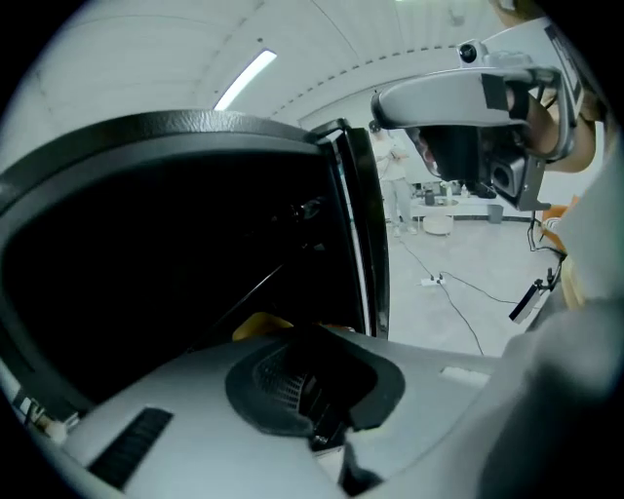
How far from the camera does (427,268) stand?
4.365ft

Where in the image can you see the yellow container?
[255,325]

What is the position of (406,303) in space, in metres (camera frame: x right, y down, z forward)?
(0.798, 0.457, 1.075)

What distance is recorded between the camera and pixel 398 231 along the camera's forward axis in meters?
2.32

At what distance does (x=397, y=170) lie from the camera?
222.7cm

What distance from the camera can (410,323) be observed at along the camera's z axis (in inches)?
35.47

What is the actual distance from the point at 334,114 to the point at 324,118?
24.7 cm

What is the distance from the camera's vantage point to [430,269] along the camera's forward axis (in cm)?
130.2

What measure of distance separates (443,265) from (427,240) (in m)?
0.67

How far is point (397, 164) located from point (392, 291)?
228.1cm

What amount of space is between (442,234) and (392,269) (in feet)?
3.88

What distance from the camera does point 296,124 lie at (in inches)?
105.04

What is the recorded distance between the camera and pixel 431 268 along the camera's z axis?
51.58 inches

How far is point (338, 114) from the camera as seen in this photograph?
232.8 cm

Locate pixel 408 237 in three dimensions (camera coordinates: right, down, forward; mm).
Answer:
(1510, -190, 2057)
